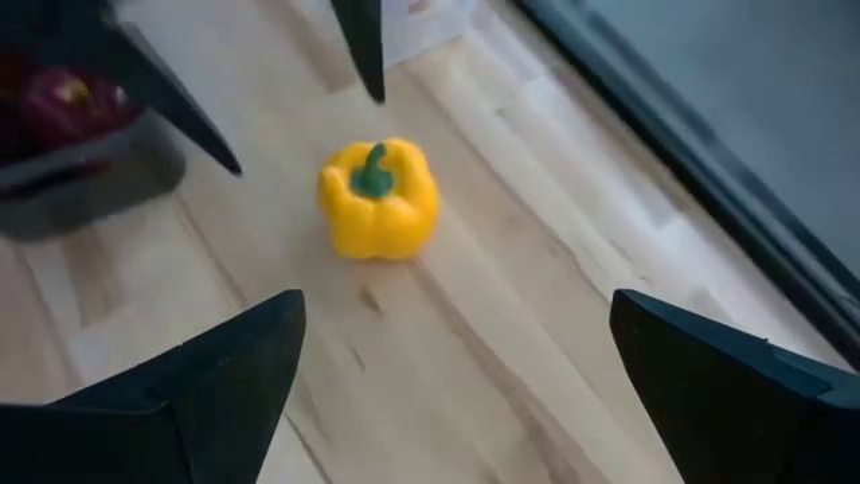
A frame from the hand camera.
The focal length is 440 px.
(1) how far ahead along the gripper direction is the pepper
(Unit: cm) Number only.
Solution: 14.7
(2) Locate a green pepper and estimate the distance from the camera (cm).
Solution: Not in the image.
